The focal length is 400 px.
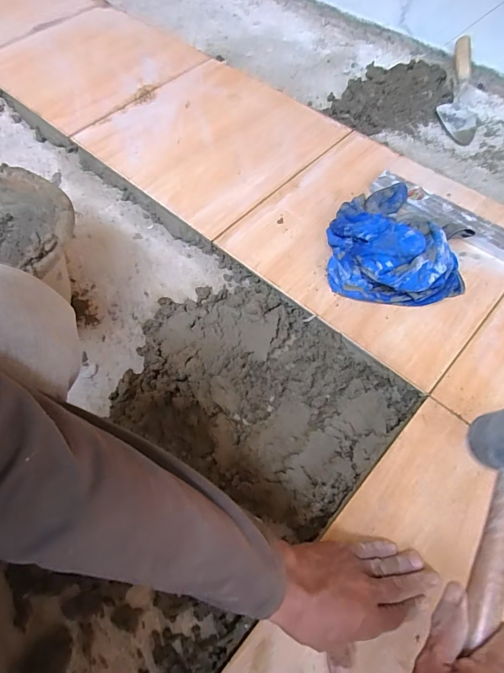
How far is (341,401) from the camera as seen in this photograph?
54.0 cm

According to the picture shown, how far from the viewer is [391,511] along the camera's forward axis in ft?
1.481

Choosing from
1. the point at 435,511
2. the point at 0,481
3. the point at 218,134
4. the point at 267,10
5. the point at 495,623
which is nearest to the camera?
the point at 0,481

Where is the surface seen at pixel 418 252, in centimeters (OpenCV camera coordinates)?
(22.9, -11.6, 55.3)

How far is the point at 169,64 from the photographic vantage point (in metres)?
0.909

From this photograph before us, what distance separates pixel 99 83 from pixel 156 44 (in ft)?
0.636

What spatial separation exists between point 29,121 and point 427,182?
0.811 meters

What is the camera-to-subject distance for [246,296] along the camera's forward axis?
0.610m

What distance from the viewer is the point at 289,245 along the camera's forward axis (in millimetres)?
652

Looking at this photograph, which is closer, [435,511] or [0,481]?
[0,481]

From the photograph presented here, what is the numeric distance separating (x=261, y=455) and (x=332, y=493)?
9.6 cm

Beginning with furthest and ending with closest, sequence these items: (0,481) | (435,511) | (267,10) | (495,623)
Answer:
(267,10) → (435,511) → (495,623) → (0,481)

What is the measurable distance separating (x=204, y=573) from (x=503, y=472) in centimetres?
25.7

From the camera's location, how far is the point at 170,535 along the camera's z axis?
263 millimetres

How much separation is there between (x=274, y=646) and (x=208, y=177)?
0.691 metres

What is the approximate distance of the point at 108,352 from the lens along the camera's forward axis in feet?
1.945

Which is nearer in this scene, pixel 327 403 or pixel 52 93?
pixel 327 403

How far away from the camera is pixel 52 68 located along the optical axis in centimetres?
89.1

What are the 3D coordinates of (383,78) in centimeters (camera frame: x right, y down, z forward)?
(28.2, -55.4, 86.2)

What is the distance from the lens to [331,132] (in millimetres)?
794

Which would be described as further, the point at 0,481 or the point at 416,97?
the point at 416,97

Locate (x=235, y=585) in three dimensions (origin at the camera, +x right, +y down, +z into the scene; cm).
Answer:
(-1.2, 17.8, 28.8)

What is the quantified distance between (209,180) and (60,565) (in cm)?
64.7
